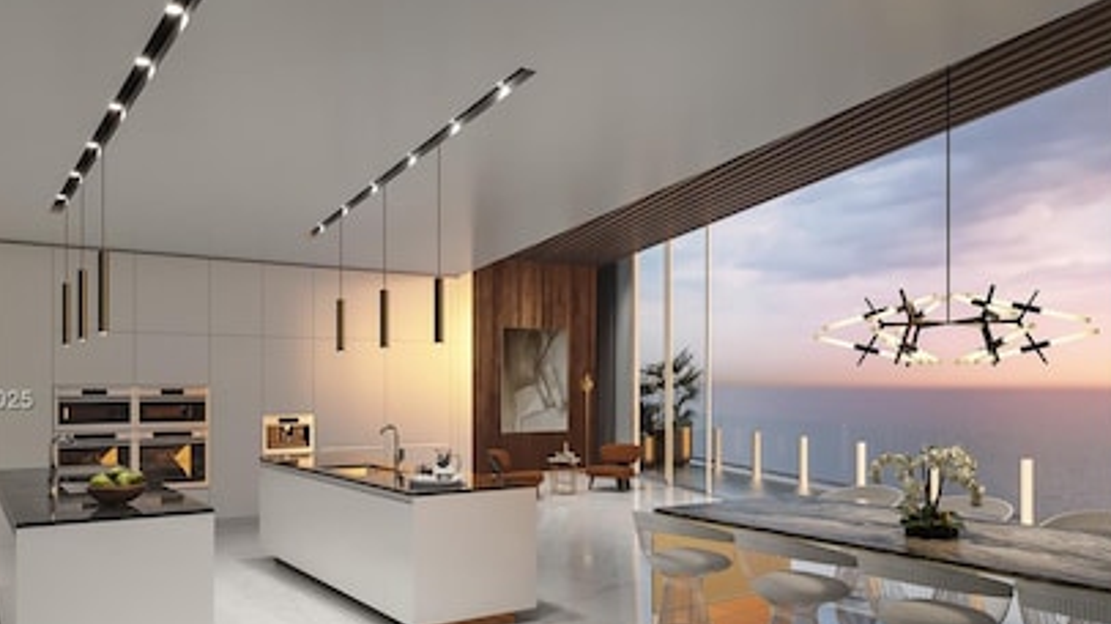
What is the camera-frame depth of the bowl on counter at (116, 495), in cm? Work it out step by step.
Edge pixels: (88, 491), (145, 489)
True span across the line of sight ~ 28.7 cm
Span in the image = sqrt((145 - 88)**2 + (491 - 489)**2) = 57 px
Focal length ~ 890 px
Depth = focal length * true span / span in the image = 890 * 28.7 / 57 = 448.1 cm
